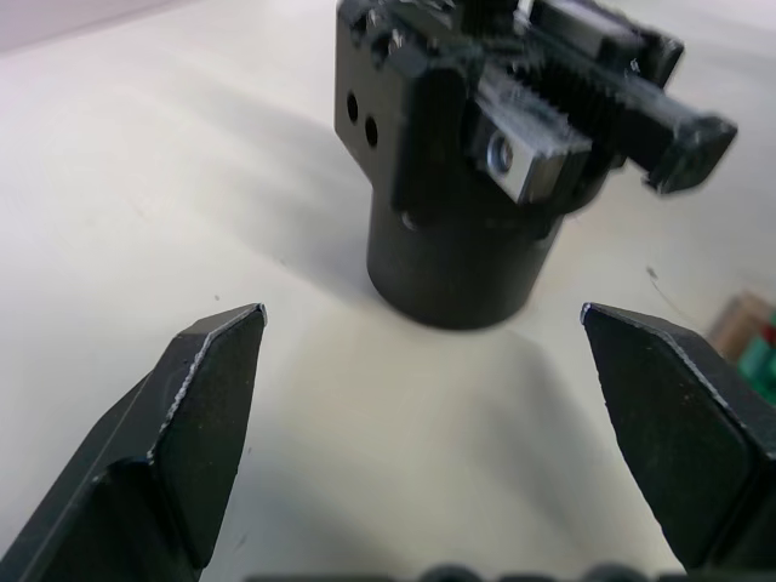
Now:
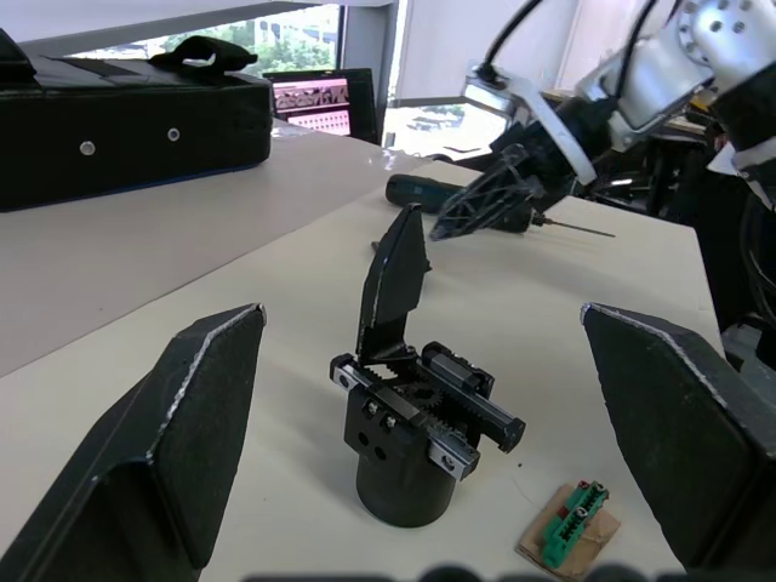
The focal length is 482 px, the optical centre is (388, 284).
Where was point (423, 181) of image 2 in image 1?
out of view
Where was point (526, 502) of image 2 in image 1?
[675, 312]
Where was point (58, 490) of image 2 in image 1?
on the gripper
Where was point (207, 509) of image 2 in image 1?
on the gripper
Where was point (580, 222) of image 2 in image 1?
out of view
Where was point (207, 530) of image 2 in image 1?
on the gripper
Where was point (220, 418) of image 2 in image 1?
on the gripper
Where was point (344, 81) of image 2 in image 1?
out of view
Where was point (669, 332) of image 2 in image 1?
on the gripper
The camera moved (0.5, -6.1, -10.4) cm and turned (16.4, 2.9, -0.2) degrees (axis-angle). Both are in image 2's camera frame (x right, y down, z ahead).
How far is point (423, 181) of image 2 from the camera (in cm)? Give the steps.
In image 1: out of view, so can't triangulate
Estimated depth ≈ 53.7 cm
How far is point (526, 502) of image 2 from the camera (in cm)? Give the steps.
In image 1: (675, 312)
Lens distortion: small
Corrected for the turn = (675, 312) rotated by (-16.4, -2.9, 0.2) degrees = (658, 455)
Parallax in x = 658 − 526 = 132 px
Pixels from centre = 658 − 388 = 270 px
Depth = (focal length × move right − pixels from centre × move ahead) ÷ parallax = (482 × 0.5 − 270 × (-10.4)) ÷ 132 = (241 − (-2808)) ÷ 132 = 3049 ÷ 132 = 23.1 cm
